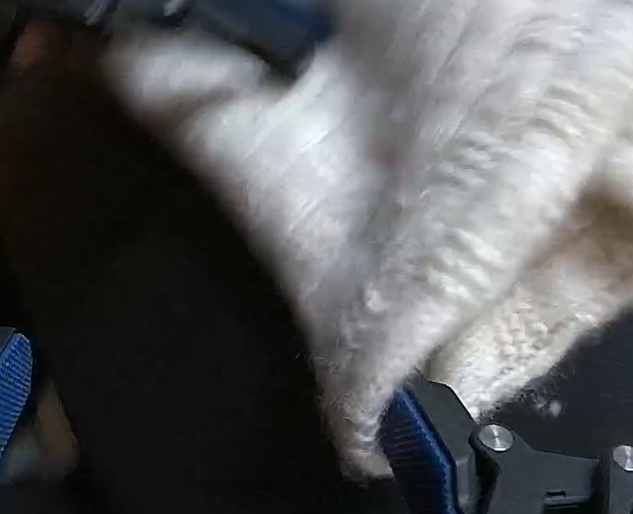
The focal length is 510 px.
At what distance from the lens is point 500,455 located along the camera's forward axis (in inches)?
2.96

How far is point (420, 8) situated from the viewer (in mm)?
129

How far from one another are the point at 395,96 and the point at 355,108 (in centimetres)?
1.4

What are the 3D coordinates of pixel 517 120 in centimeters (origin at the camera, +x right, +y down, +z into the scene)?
(4.9, -3.0, 11.0)

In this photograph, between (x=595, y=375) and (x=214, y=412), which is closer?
(x=595, y=375)

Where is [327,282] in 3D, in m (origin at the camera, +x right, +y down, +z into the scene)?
(0.003, 0.007, 0.133)

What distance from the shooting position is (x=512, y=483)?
6.9 cm

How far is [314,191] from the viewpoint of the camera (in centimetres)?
14.0

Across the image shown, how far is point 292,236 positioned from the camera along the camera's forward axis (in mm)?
140

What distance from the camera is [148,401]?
174 millimetres

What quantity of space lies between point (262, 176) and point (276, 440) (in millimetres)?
80

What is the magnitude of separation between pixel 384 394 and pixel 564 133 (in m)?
0.072

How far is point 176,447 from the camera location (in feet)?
0.533

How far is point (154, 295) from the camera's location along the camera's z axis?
0.629ft

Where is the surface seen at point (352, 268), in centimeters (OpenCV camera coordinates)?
(0.9, 0.3, 12.9)

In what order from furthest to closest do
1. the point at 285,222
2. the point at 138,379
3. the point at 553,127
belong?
the point at 138,379
the point at 285,222
the point at 553,127

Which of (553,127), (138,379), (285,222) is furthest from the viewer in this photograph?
(138,379)

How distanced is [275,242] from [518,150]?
7.1 centimetres

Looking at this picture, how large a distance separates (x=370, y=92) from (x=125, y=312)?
0.419 ft

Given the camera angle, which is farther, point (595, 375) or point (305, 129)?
point (305, 129)

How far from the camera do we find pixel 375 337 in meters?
0.117

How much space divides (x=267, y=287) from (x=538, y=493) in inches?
4.72

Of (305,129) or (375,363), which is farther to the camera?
(305,129)
